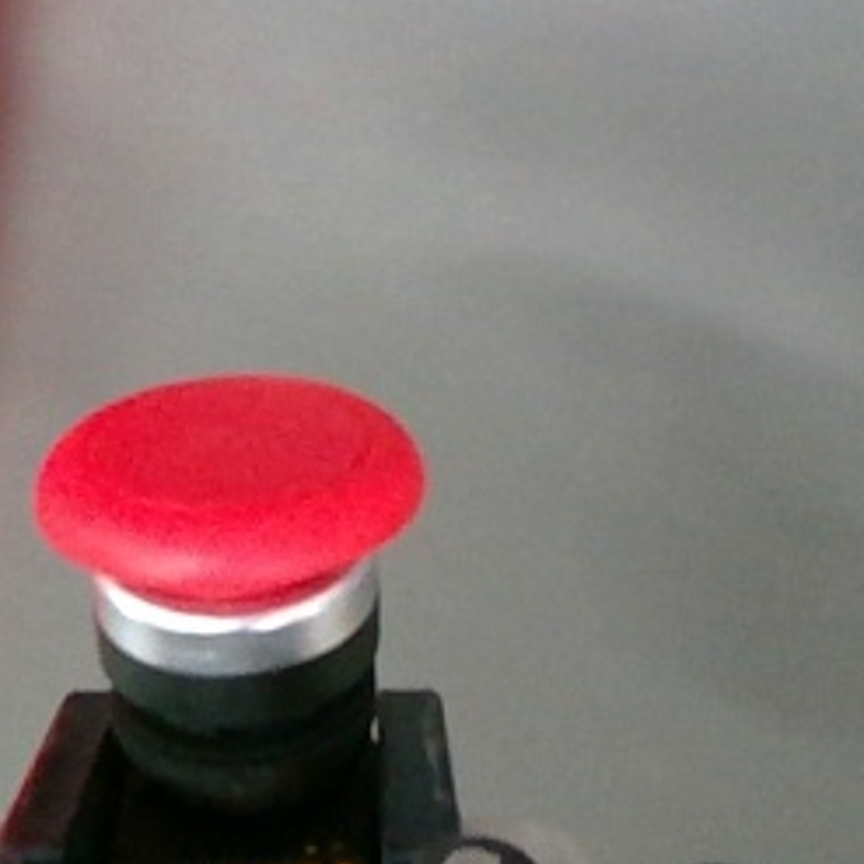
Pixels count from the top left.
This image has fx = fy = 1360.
- In terms of width, is the red-capped button smaller than 1.7 cm?
- No.
- hey, quick one: which side does the red-capped button need to scoot toward to be centred horizontally in the picture?
- Right.
